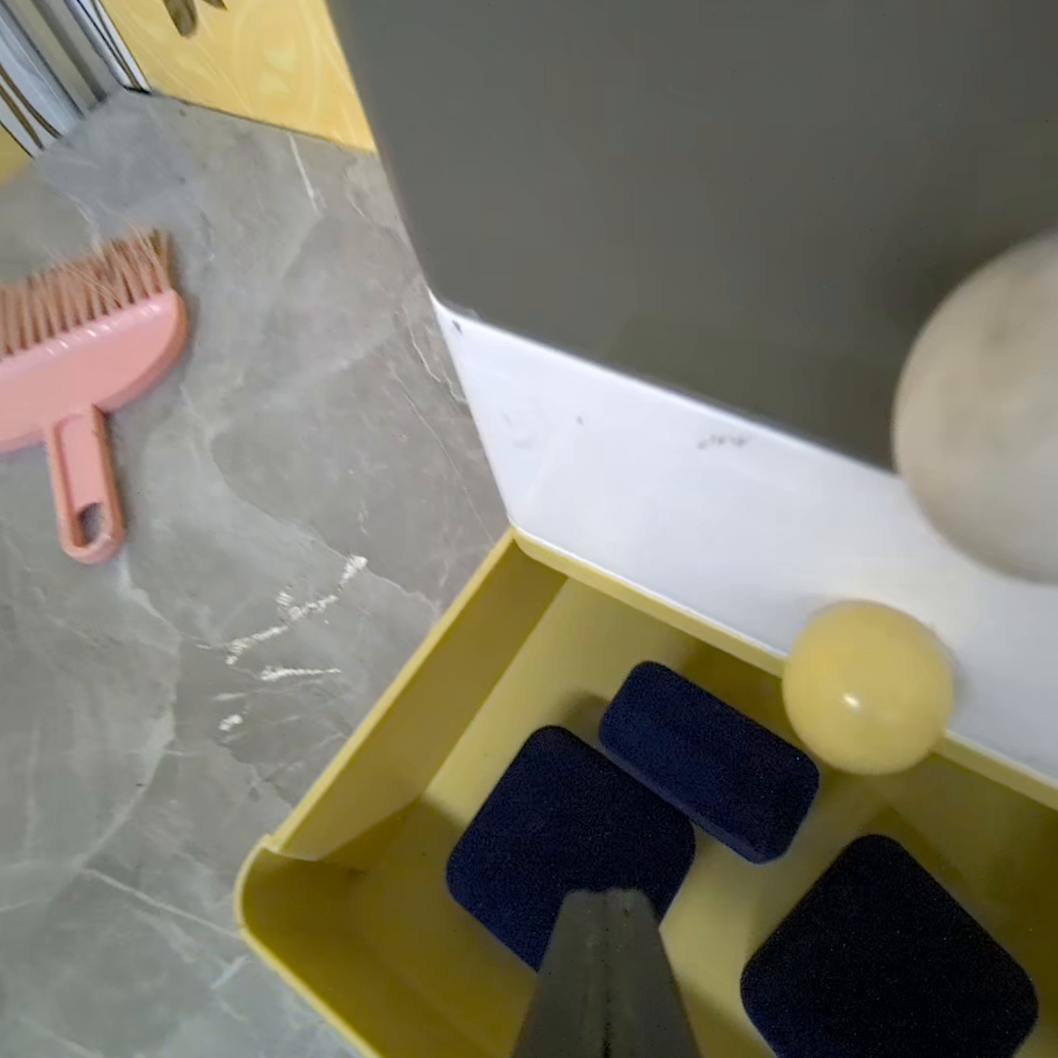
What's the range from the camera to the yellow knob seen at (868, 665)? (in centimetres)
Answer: 11.5 cm
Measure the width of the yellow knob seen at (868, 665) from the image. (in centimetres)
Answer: 2.9 cm
